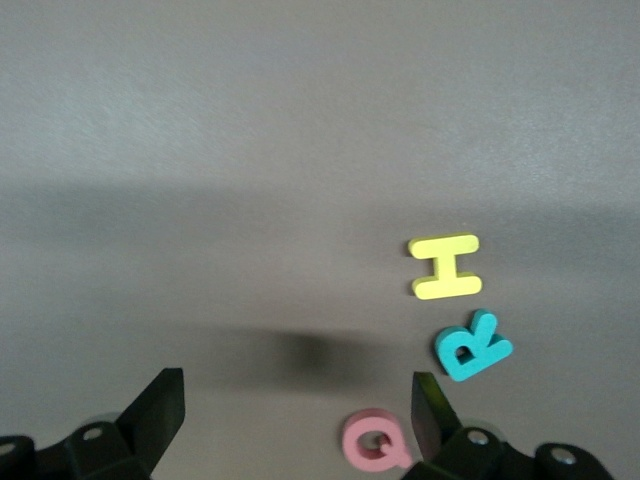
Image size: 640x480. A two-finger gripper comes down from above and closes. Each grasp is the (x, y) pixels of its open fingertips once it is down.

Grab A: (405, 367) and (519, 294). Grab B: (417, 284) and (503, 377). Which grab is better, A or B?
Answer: A

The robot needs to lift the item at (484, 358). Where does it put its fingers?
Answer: [[412, 372], [526, 313]]

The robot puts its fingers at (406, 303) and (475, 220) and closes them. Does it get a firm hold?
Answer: Yes

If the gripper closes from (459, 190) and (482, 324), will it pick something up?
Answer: No

